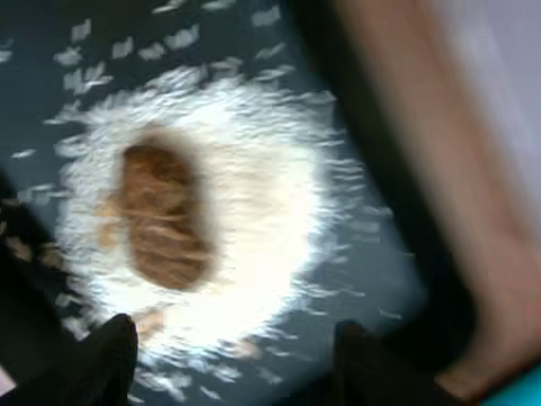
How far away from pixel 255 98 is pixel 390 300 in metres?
0.131

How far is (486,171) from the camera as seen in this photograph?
0.697 feet

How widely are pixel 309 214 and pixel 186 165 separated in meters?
0.066

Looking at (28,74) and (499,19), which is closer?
(28,74)

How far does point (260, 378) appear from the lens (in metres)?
0.201

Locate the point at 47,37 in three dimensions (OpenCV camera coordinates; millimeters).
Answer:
(-96, -71, 148)

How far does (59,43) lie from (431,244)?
0.686ft

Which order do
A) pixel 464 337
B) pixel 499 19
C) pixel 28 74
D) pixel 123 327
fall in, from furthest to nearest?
pixel 464 337 > pixel 499 19 > pixel 28 74 > pixel 123 327

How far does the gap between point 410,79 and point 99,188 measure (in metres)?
0.162

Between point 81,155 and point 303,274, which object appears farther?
point 303,274

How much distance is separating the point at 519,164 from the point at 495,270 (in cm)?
6.3

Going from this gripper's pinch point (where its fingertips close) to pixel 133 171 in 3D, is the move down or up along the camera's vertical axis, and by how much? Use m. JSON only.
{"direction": "up", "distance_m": 0.047}

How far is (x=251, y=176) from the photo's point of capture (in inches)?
6.98

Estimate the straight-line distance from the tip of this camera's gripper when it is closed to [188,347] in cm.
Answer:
10.7

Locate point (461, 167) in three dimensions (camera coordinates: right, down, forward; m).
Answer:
(0.103, -0.019, 0.208)

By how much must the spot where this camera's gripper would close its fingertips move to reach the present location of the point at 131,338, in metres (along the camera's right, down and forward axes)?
(-0.025, 0.000, -0.006)

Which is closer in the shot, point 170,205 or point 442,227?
point 170,205

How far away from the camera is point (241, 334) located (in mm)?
192

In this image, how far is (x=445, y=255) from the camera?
21.3 cm

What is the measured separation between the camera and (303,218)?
0.187m

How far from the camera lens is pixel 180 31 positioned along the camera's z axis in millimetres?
160

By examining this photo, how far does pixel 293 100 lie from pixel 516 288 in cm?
17.9

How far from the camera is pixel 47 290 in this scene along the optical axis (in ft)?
0.546

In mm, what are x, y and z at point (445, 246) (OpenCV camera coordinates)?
(97, 24, 212)

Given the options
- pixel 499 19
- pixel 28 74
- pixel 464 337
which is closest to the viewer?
pixel 28 74

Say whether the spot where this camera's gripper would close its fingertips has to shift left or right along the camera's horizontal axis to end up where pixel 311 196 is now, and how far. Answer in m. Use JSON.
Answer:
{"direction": "right", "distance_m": 0.030}

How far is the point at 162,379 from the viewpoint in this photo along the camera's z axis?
0.188 m
